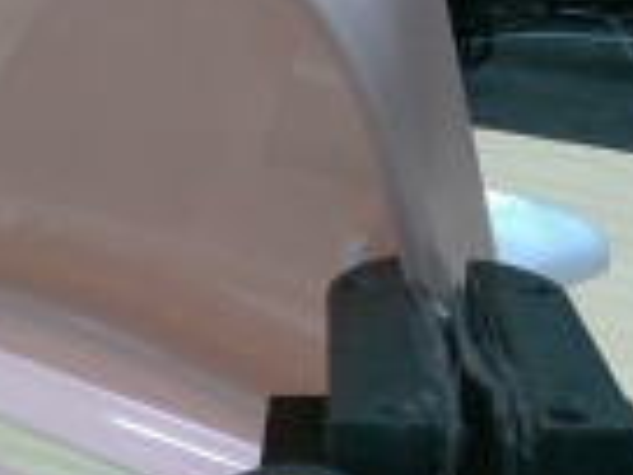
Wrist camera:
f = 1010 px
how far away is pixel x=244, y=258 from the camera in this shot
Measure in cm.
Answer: Close to 18.6 cm.
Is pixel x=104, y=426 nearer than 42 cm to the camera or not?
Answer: yes
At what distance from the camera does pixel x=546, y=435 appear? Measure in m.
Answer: I'd say 0.075 m.
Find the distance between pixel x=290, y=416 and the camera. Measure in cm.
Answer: It's 9.1 cm away.
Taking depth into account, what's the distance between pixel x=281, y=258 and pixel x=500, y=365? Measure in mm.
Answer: That's roughly 94 mm.
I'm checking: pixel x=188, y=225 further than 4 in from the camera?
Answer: yes
